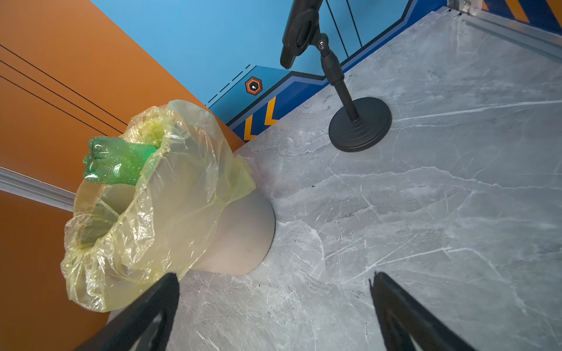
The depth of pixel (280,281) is 13.1in.
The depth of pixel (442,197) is 10.1in.
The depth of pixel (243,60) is 18.4in.
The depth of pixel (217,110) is 21.5in.
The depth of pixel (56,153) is 22.9in.
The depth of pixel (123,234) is 7.7in.
